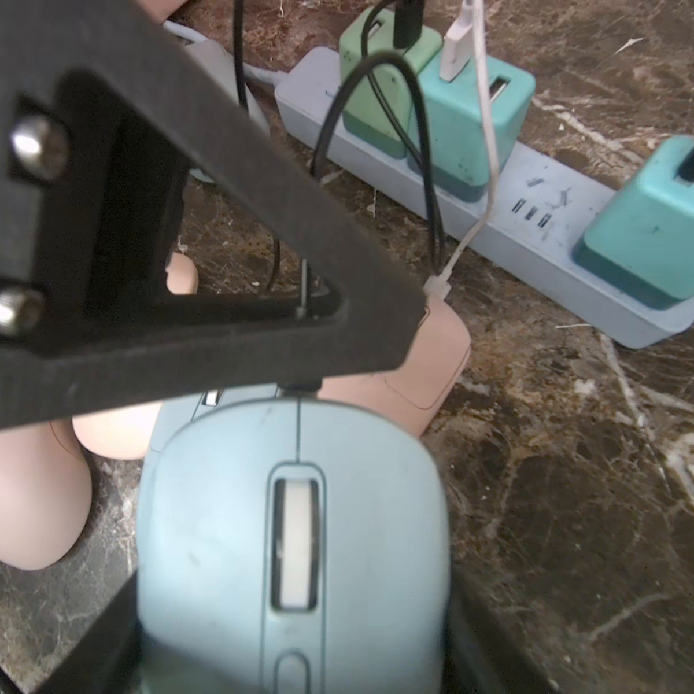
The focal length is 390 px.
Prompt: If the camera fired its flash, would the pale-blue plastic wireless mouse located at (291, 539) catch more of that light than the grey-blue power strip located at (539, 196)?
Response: yes

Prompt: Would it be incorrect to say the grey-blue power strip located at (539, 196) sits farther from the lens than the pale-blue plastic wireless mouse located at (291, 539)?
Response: no

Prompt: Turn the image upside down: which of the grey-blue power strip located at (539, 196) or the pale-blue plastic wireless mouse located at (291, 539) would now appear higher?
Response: the pale-blue plastic wireless mouse

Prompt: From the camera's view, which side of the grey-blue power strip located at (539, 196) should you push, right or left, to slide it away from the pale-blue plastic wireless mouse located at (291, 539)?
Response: left

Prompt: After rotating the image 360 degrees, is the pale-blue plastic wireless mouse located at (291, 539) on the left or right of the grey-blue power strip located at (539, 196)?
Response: left

